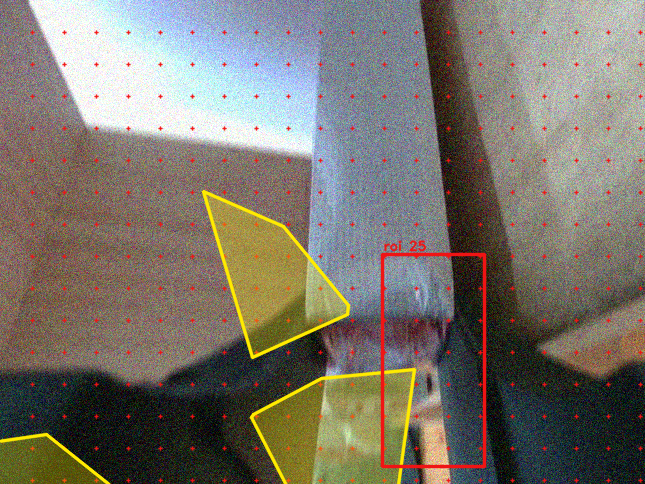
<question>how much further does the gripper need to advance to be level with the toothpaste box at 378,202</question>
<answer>roughly 5 mm</answer>
